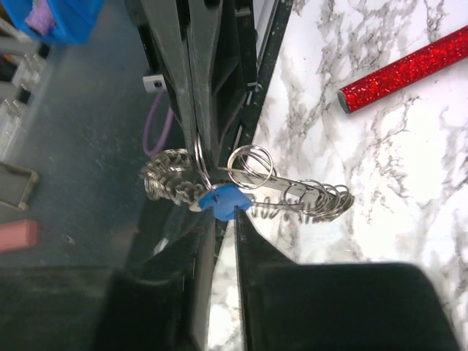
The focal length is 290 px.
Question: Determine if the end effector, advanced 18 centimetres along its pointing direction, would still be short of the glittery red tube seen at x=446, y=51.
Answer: yep

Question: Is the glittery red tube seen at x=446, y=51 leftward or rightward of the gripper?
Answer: Right, I think.

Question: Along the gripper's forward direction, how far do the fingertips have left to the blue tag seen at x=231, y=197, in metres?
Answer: Around 0.007 metres forward.

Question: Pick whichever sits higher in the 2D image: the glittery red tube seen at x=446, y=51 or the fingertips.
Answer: The glittery red tube seen at x=446, y=51 is higher in the 2D image.

